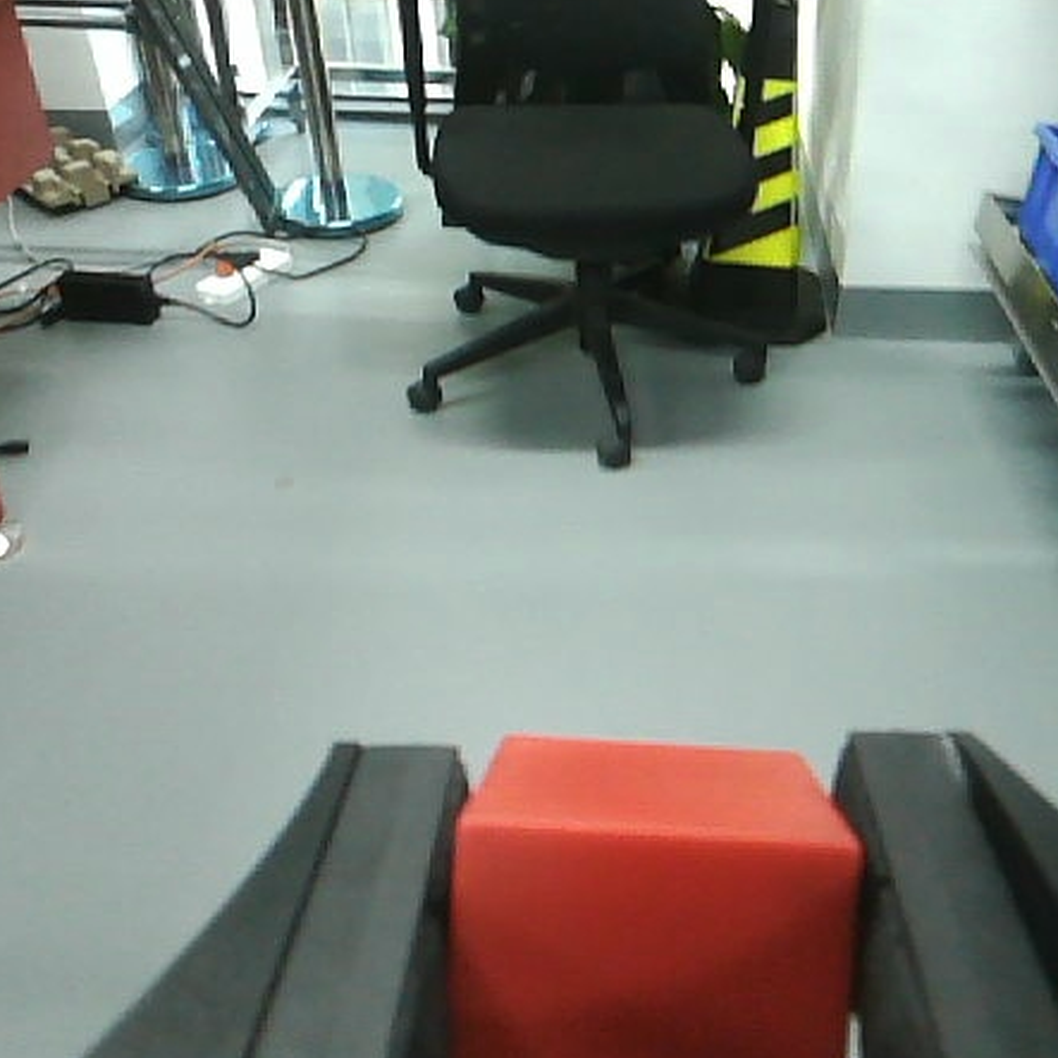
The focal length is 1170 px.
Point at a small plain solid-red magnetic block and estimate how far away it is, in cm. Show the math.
Location: (655, 894)
Endpoints: (452, 923), (853, 923)
Span in pixels = 853 - 452 = 401 px
Actual span ≈ 3.3 cm
Depth = focal length · actual span / span in pixels = 1170 · 3.3 / 401 = 9.6 cm
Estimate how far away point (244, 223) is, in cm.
270.2
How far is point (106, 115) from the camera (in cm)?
292.5
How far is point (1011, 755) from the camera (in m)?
1.434
